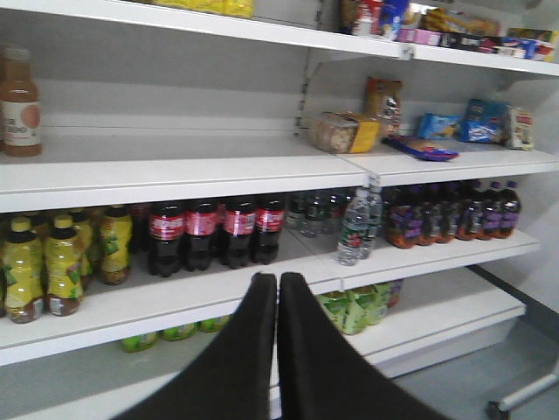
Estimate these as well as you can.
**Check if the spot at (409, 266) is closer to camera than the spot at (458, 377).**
yes

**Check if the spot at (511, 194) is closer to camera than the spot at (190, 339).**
no

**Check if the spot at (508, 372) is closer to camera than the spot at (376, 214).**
no

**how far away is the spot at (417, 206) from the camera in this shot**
133 cm

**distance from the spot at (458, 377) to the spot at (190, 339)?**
92 cm

